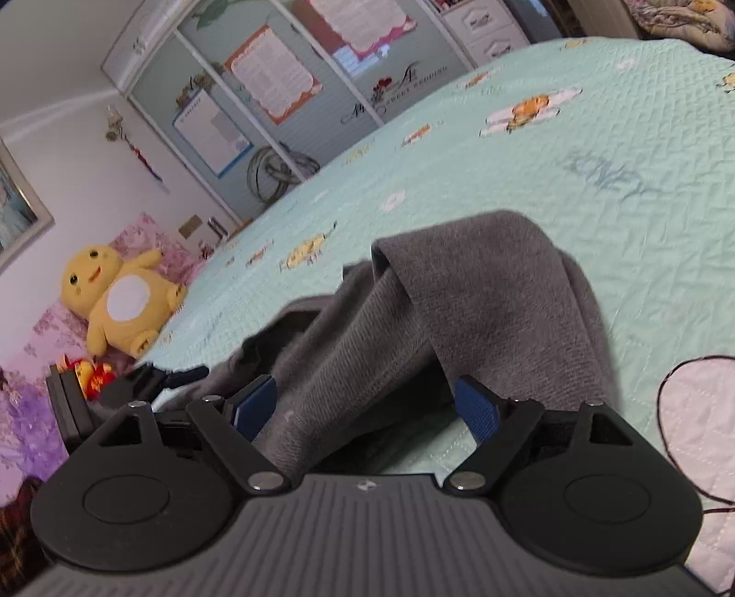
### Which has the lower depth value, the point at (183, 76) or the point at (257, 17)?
point at (257, 17)

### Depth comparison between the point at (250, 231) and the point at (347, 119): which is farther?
point at (347, 119)

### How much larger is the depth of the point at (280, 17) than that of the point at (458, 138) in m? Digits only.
1.00

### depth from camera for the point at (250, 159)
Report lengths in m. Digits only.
2.20

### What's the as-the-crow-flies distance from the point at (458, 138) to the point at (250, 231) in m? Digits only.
1.02

